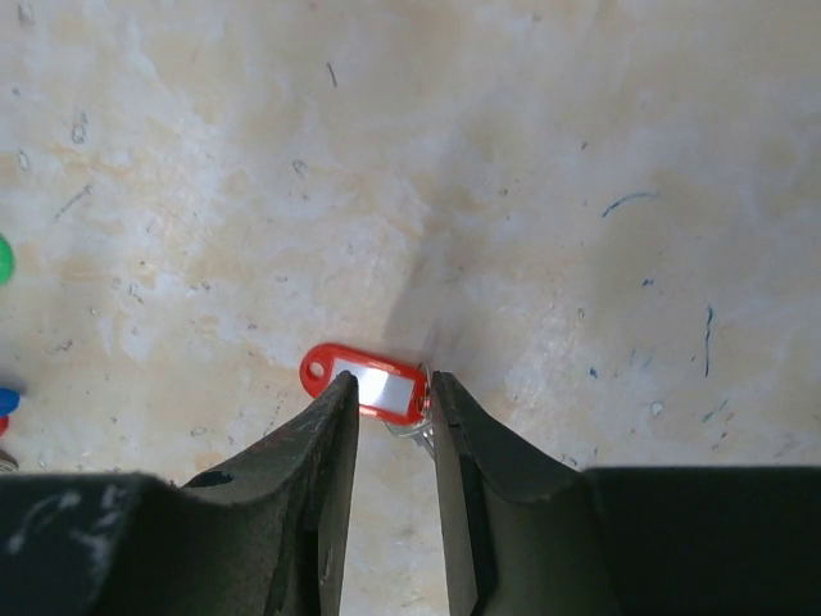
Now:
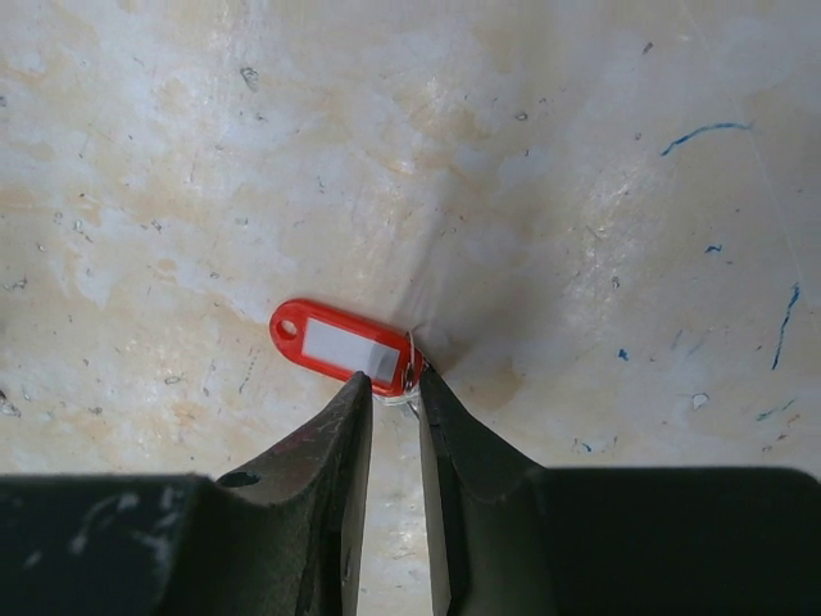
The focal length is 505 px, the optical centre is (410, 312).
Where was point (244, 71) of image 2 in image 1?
[295, 163]
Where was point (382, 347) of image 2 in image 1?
[399, 379]
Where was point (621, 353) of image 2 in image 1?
[591, 371]
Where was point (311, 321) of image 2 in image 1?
[337, 361]
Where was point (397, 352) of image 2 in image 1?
[411, 382]
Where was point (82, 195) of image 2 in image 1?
[142, 263]
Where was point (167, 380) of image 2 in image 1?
[193, 432]
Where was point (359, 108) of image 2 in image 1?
[383, 189]
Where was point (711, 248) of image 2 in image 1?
[646, 282]
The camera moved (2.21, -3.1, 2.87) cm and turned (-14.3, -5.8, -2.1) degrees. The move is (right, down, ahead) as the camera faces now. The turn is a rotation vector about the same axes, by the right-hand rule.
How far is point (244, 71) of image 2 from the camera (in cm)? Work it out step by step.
In image 1: (295, 163)
Lens distortion: small
With the camera's turn undone = (295, 163) rotated by (14.3, 5.8, 2.1) degrees = (346, 12)
Shift in x = 346 - 244 = 102 px
Pixels from centre = 346 - 410 = -64 px
Depth = (focal length · move right - pixels from centre · move ahead) / shift = (505 · 2.21 - (-64) · 2.87) / 102 = (1116.05 - (-183.68)) / 102 = 1299.73 / 102 = 12.7 cm
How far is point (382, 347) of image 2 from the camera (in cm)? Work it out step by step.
In image 1: (399, 379)
Lens distortion: small
With the camera's turn undone = (399, 379) rotated by (14.3, 5.8, 2.1) degrees = (450, 253)
Shift in y = 253 - 347 = -94 px
Pixels from centre = 253 - 312 = -59 px
Depth = (focal length · move down - pixels from centre · move ahead) / shift = (505 · (-3.1) - (-59) · 2.87) / (-94) = (-1565.5 - (-169.33)) / (-94) = -1396.17 / (-94) = 14.9 cm
